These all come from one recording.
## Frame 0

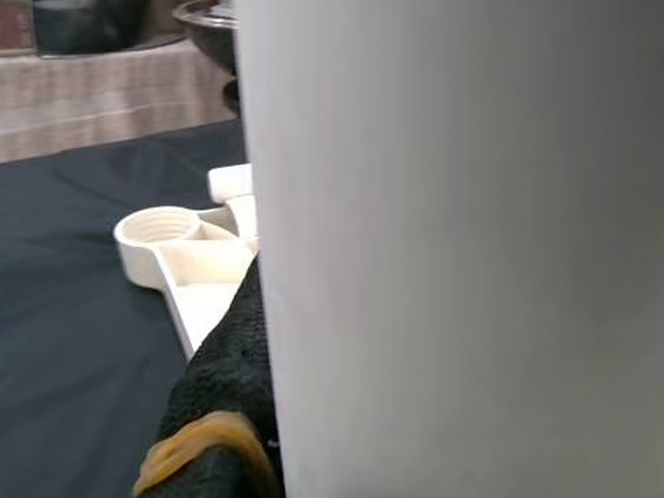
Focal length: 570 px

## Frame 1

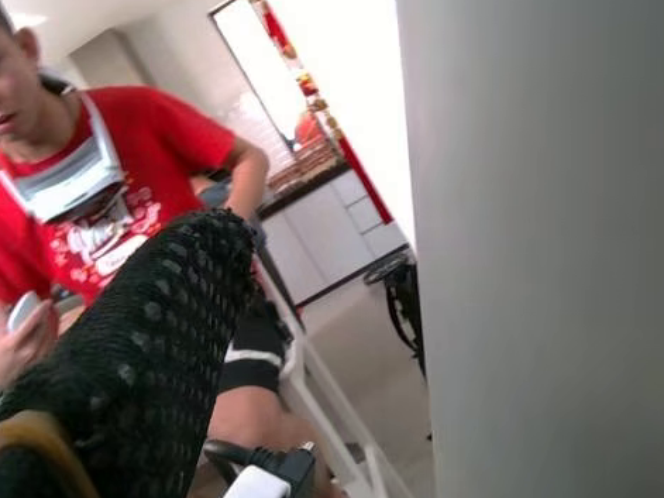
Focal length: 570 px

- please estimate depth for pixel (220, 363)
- 8.3 centimeters.
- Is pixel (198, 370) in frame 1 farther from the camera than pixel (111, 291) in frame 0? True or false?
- False.
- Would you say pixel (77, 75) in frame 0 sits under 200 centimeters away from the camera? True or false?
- True.
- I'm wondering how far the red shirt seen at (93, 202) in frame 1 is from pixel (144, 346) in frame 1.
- 102.0 centimeters.
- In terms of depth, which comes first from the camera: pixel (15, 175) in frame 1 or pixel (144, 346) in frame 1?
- Pixel (144, 346) in frame 1.
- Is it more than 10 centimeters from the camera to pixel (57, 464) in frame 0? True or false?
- True.
